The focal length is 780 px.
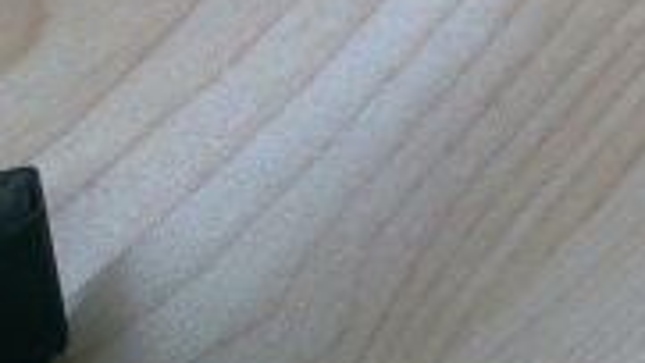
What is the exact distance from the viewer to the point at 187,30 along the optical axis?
11.5cm

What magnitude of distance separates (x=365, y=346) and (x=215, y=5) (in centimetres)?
5.6

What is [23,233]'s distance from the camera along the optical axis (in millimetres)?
81

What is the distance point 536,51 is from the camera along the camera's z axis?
11.0 centimetres

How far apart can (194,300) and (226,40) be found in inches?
1.53

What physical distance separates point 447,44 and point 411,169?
2.1 centimetres

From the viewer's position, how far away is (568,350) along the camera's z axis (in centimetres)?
9.2

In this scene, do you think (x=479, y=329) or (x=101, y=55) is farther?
(x=101, y=55)

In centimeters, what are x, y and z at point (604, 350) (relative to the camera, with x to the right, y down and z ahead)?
(3.5, 2.1, 9.2)

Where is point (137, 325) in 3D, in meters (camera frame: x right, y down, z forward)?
(-0.023, 0.018, 0.097)

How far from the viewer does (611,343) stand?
9.2 cm

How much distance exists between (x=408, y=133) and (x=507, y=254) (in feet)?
0.071

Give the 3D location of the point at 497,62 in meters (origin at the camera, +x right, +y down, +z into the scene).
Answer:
(0.025, -0.017, 0.110)

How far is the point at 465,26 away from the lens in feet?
0.370

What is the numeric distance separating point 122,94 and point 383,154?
38 mm

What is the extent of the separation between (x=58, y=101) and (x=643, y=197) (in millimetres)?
81

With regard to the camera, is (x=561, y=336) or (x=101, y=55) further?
(x=101, y=55)

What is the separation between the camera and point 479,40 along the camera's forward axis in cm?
11.2

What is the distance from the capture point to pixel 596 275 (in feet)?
0.315

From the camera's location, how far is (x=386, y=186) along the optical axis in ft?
0.338
